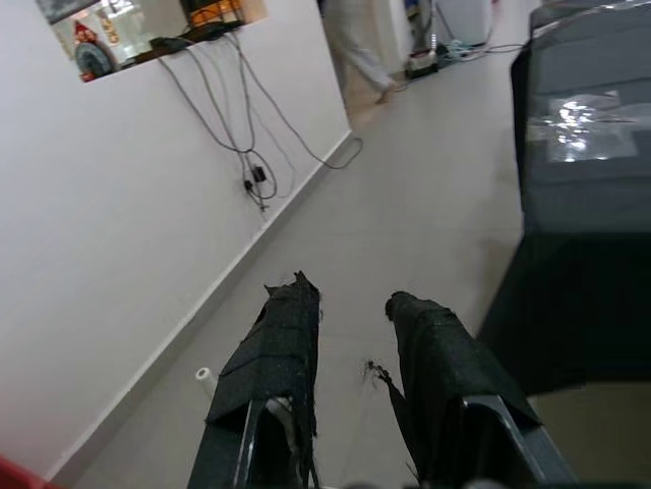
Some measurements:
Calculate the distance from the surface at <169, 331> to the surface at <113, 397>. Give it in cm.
25.1 centimeters

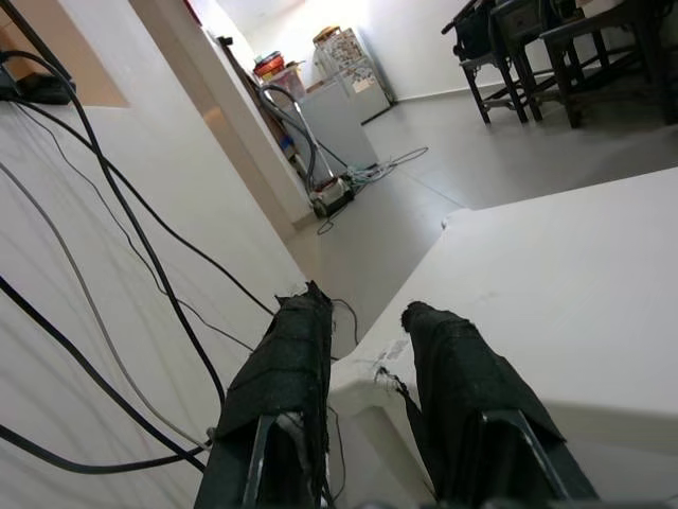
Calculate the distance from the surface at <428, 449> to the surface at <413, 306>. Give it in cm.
3.9 centimeters

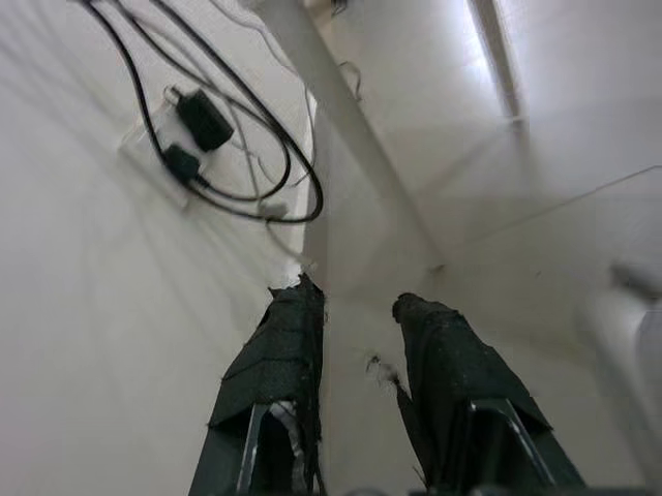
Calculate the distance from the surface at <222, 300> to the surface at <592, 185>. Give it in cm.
43.5 centimeters

